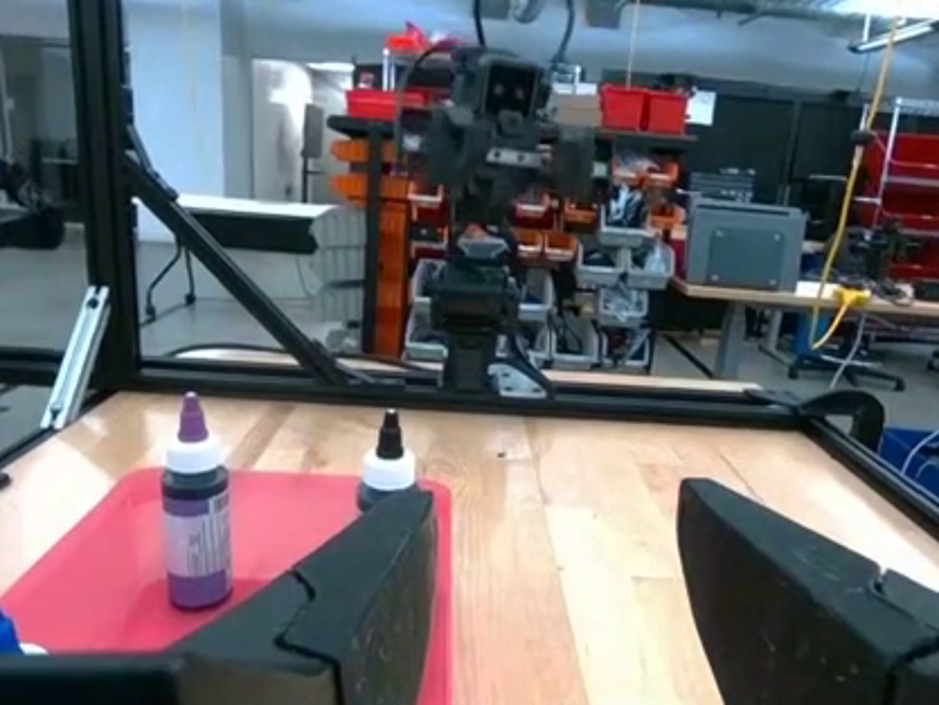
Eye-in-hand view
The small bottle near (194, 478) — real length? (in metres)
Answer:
~0.118 metres
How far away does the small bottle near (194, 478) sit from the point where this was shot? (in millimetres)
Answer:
~382 millimetres
